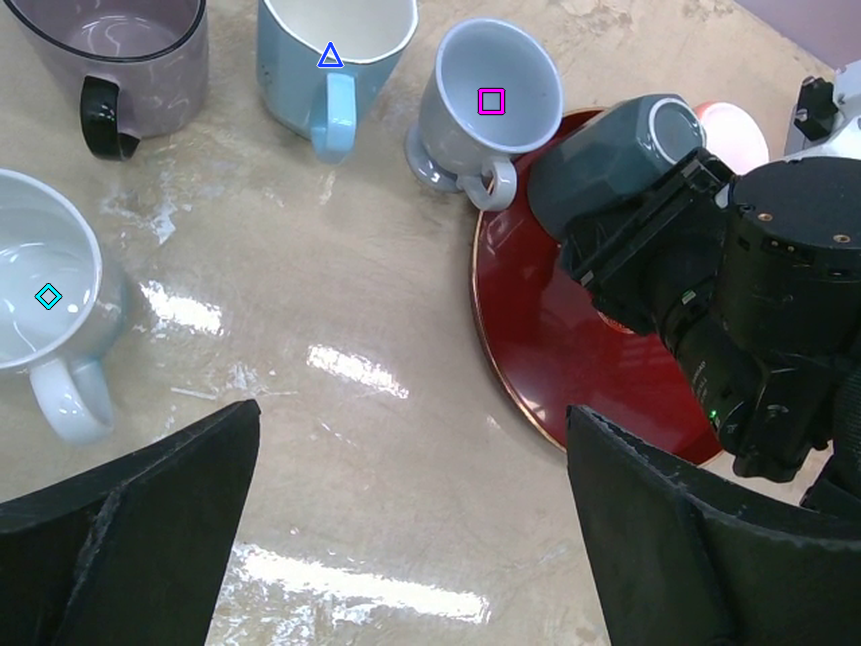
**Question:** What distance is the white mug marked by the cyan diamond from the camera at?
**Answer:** 29.4 cm

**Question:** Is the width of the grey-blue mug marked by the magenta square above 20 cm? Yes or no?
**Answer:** no

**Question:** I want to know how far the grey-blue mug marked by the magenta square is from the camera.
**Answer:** 35.1 cm

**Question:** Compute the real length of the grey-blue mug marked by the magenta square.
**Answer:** 11.5 cm

